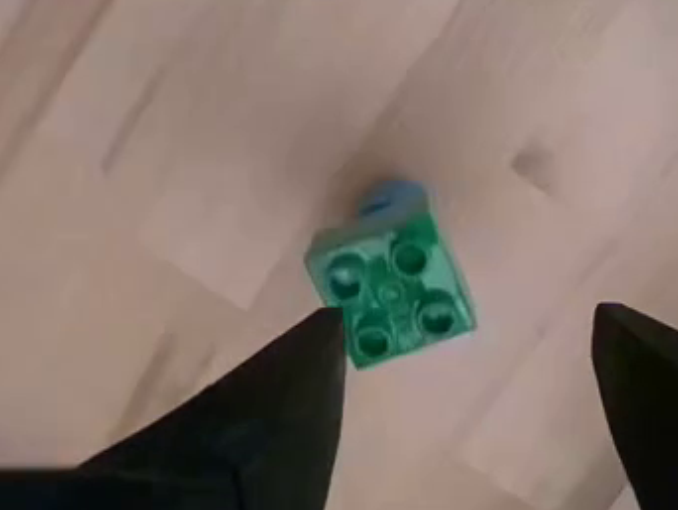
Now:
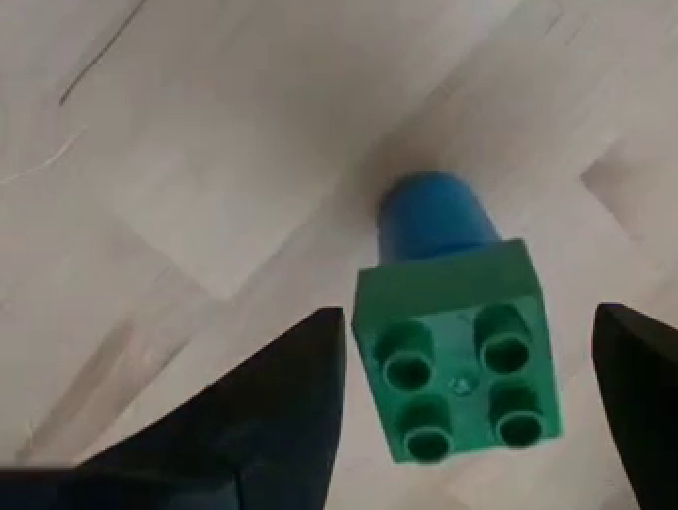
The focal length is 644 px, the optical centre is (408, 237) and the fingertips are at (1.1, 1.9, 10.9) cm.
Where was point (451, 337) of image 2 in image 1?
[375, 255]
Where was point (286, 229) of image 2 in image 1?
[285, 238]
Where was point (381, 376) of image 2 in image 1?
[327, 290]
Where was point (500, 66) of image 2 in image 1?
[431, 87]
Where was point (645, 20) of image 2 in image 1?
[536, 33]
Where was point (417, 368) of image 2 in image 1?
[353, 282]
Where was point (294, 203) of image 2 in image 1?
[288, 215]
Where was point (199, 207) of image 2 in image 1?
[214, 233]
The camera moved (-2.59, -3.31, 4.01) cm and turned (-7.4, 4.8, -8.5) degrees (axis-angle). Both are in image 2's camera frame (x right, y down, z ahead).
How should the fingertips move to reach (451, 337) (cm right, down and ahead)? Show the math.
In image 1: (375, 255)
Lens distortion: small
With the camera's turn undone = (375, 255) rotated by (7.4, -4.8, 8.5) degrees = (324, 162)
Disparity in y = 162 - 337 = -175 px
Pixels from centre = 162 - 237 = -75 px
Depth = (focal length × move down - pixels from centre × move ahead) / disparity = (644 × (-3.31) - (-75) × 4.01) / (-175) = (-2131.64 - (-300.75)) / (-175) = -1830.89 / (-175) = 10.5 cm
Right of the camera = (x - centre x) × depth / focal length = (451 - 408) × 10.5 / 644 = 0.7 cm
Down from the camera = (y - centre y) × depth / focal length = (337 - 237) × 10.5 / 644 = 1.6 cm
Offset = (right, down, depth) - fingertips = (0.7, 1.6, 10.5) - (1.1, 1.9, 10.9) = (-0.4, -0.3, -0.4) cm
Between the fingers? yes
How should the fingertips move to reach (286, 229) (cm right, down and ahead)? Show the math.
In image 1: (285, 238)
Lens distortion: small
With the camera's turn undone = (285, 238) rotated by (7.4, -4.8, 8.5) degrees = (234, 131)
Disparity in y = 131 - 229 = -98 px
Pixels from centre = 131 - 237 = -106 px
Depth = (focal length × move down - pixels from centre × move ahead) / disparity = (644 × (-3.31) - (-106) × 4.01) / (-98) = (-2131.64 - (-425.06)) / (-98) = -1706.58 / (-98) = 17.4 cm
Right of the camera = (x - centre x) × depth / focal length = (286 - 408) × 17.4 / 644 = -3.3 cm
Down from the camera = (y - centre y) × depth / focal length = (229 - 237) × 17.4 / 644 = -0.2 cm
Offset = (right, down, depth) - fingertips = (-3.3, -0.2, 17.4) - (1.1, 1.9, 10.9) = (-4.4, -2.1, 6.5) cm
Between the fingers? no
